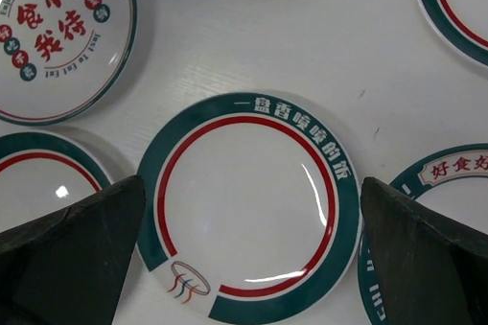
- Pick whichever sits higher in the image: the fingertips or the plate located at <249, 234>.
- The fingertips are higher in the image.
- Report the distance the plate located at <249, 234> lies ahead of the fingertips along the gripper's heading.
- Moving straight along its axis, the tool tip reaches the level of the plate located at <249, 234> after 0.066 m.
